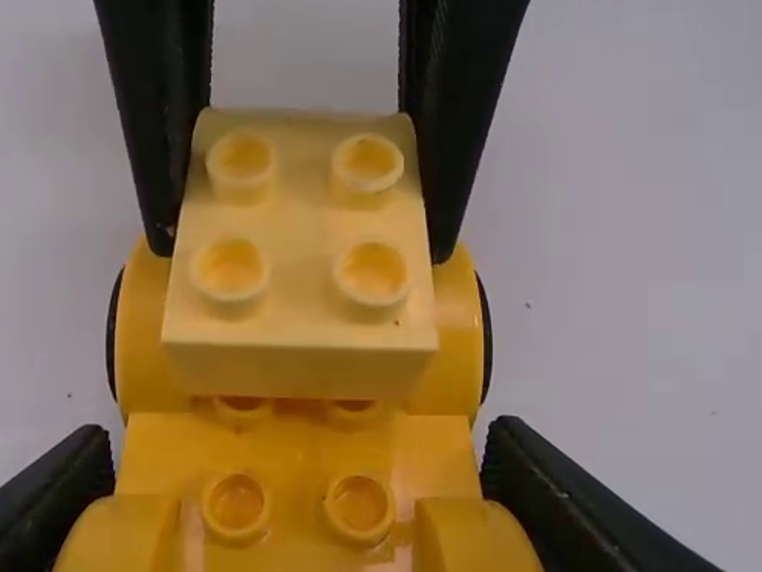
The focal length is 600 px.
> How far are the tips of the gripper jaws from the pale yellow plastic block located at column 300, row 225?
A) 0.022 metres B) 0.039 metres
B)
